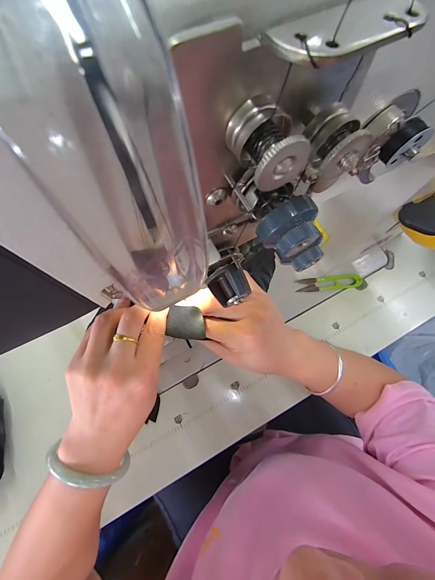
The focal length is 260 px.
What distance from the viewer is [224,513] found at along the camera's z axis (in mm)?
301

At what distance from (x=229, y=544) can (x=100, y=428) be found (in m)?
0.18

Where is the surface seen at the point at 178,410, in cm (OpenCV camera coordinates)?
(-6.0, 18.4, 40.0)

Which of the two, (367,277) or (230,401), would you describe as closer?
(230,401)

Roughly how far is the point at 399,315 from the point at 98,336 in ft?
1.60

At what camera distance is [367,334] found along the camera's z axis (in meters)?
0.45

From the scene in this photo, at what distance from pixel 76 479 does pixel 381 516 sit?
24.4cm

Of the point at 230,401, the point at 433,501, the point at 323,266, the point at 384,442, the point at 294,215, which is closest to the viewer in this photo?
the point at 294,215

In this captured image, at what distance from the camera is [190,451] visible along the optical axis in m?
0.38

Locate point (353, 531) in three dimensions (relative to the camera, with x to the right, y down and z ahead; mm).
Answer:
(108, 192, 208)

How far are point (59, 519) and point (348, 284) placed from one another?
49.4 centimetres

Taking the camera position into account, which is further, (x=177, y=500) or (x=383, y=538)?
(x=177, y=500)

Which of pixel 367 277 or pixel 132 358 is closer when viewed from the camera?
pixel 132 358

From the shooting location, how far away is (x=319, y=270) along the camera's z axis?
18.53 inches

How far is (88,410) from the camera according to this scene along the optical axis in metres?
0.20

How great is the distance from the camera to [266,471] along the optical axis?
0.33 m

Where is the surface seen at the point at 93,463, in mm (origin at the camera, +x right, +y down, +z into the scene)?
(-99, 139, 210)

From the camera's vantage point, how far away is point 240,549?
244 mm

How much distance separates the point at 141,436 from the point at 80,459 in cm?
19.5

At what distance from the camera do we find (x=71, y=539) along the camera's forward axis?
22.1 centimetres

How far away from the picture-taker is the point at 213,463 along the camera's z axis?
0.49 meters

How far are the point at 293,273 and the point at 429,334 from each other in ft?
1.47

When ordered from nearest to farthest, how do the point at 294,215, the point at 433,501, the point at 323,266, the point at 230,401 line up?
1. the point at 294,215
2. the point at 433,501
3. the point at 230,401
4. the point at 323,266
